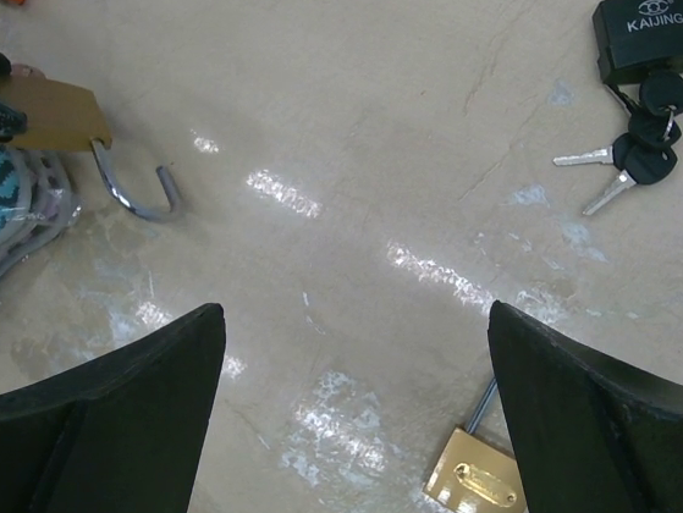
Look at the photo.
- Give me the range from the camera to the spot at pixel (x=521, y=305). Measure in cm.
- 29.9 centimetres from the camera.
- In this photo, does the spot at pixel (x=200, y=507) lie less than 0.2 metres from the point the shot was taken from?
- no
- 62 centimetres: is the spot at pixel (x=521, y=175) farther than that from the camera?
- no
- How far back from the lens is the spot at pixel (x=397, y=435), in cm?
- 30.6 centimetres, roughly.
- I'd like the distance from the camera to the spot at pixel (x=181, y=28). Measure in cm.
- That's 36.0 centimetres.
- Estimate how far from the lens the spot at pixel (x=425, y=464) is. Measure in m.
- 0.301 metres from the camera.
